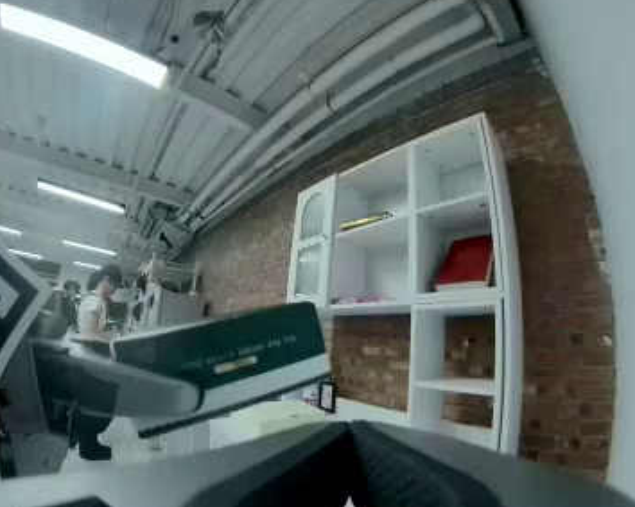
the pack at 234,355 depth estimate: 7.3 in.
Euclidean the shelf at 420,273–the pack at 234,355: 31.1 in.
camera depth of the shelf at 420,273: 34.0 in.
pixel 253,334 camera range: 7.8 in.
distance from camera to pixel 262,282: 88.2 in.
